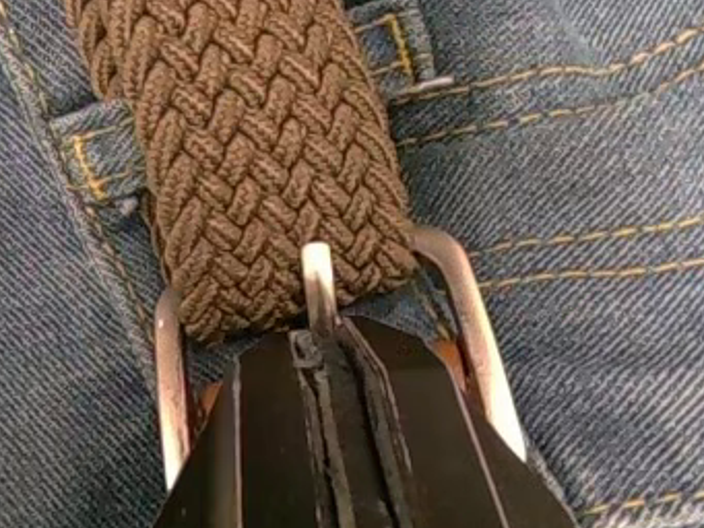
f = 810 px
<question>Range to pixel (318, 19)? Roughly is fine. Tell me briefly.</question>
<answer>Depth: 100 mm.</answer>
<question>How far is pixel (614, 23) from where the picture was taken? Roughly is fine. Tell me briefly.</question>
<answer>Somewhere near 134 mm.</answer>
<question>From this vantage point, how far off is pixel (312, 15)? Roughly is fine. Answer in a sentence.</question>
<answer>It's 100 mm away.</answer>
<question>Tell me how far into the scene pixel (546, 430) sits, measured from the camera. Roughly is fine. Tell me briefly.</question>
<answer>105 mm.</answer>
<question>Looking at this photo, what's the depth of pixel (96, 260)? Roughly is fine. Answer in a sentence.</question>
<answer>That's 114 mm.</answer>
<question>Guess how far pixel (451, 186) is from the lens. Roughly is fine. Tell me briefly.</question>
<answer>About 122 mm.</answer>
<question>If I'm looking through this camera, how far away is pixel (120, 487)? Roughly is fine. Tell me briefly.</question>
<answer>Somewhere near 104 mm.</answer>
